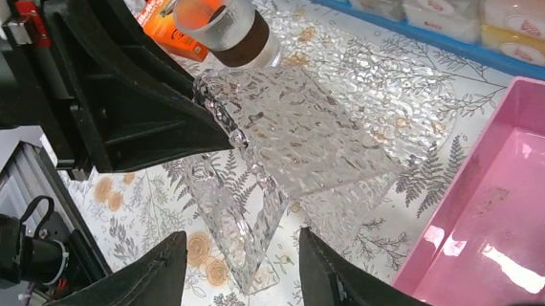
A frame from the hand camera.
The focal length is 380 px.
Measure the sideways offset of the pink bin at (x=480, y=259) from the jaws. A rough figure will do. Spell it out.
Seven inches right.
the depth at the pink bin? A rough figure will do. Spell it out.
Eleven inches.
